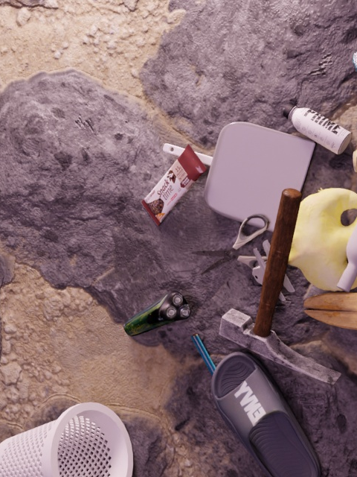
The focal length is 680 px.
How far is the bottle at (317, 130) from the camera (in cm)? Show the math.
Opposite edges: (285, 109), (347, 146)
True span parallel to the image plane ≈ 11.7 cm
Span in pixels = √((347 − 285)² + (146 − 109)²) = 72 px
Distance = focal length × true span / span in pixels = 680 × 11.7 / 72 = 110.5 cm
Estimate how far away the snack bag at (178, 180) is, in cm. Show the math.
Opposite edges: (197, 156), (148, 213)
True span parallel to the image plane ≈ 13.2 cm
Span in pixels = √((197 − 148)² + (213 − 156)²) = 75 px
Distance = focal length × true span / span in pixels = 680 × 13.2 / 75 = 119.7 cm
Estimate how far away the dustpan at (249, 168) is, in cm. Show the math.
Opposite edges: (197, 154), (303, 186)
True span parallel to the image plane ≈ 18.9 cm
Span in pixels = √((303 − 197)² + (186 − 154)²) = 111 px
Distance = focal length × true span / span in pixels = 680 × 18.9 / 111 = 115.8 cm
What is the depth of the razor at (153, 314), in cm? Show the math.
Opposite edges: (123, 326), (189, 304)
True span parallel to the image plane ≈ 12.3 cm
Span in pixels = √((189 − 123)² + (326 − 304)²) = 70 px
Distance = focal length × true span / span in pixels = 680 × 12.3 / 70 = 119.5 cm
